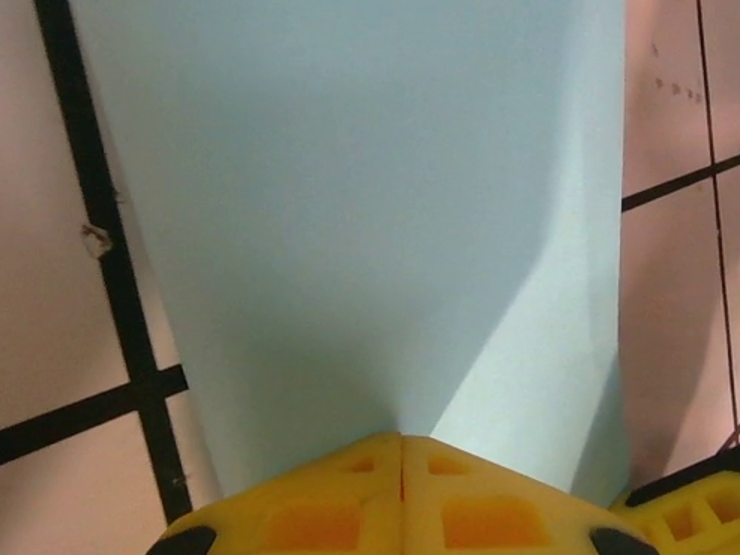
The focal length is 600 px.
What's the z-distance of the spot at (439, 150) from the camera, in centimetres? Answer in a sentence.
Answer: The distance between the lens and the spot at (439, 150) is 10.2cm.
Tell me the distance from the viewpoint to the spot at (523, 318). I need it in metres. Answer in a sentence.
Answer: The spot at (523, 318) has a depth from the camera of 0.119m.
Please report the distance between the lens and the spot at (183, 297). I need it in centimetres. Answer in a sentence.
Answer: The distance from the camera to the spot at (183, 297) is 7.9cm.
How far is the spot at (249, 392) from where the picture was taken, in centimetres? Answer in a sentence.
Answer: The estimated depth of the spot at (249, 392) from the camera is 8.3cm.
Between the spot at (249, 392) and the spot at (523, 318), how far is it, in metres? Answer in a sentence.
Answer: A string stretched from the spot at (523, 318) to the spot at (249, 392) would measure 0.059m.
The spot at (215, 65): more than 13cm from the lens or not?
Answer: no
